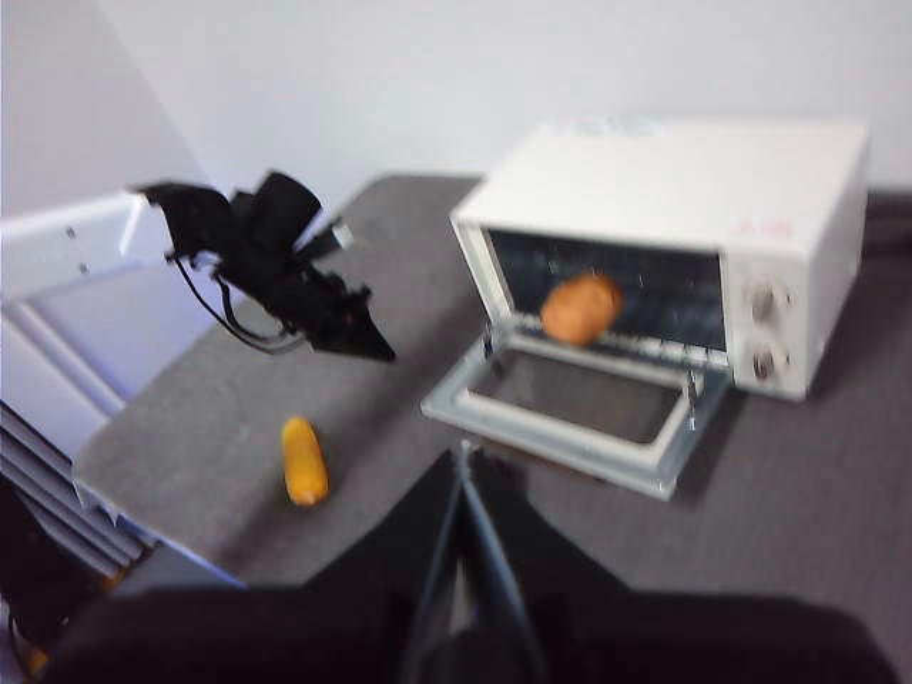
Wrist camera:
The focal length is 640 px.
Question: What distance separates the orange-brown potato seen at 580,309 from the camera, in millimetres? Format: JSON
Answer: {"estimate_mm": 629}

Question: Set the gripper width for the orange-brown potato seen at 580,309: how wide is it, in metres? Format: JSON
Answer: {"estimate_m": 0.084}

